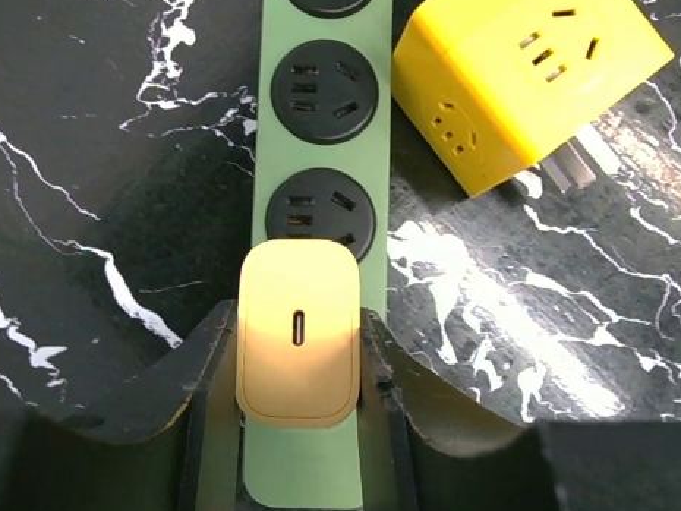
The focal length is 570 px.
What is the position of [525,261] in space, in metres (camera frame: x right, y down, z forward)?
(0.072, 0.002, 0.227)

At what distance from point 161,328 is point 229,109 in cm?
8.8

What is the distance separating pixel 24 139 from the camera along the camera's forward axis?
21.0cm

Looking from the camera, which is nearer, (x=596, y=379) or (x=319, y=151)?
(x=319, y=151)

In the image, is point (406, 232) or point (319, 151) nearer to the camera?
point (319, 151)

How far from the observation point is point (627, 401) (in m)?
0.226

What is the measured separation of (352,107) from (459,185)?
0.192 ft

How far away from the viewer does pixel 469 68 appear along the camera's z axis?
0.553 ft

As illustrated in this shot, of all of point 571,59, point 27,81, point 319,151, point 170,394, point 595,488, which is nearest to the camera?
point 595,488

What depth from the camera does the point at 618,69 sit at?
172 mm

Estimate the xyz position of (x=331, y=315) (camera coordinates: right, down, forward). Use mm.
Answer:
(-2, 13, 128)

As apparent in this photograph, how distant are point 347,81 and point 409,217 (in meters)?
0.059

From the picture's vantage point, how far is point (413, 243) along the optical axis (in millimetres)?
222

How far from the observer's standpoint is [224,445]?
0.300 ft

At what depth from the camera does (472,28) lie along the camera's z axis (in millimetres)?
169

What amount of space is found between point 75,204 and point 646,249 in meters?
0.224

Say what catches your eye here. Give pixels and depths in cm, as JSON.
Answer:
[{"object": "orange plug", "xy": [298, 350], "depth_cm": 12.6}, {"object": "green power strip", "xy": [274, 145], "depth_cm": 19.0}, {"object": "yellow cube adaptor", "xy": [529, 50], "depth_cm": 17.0}]

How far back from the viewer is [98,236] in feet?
0.690
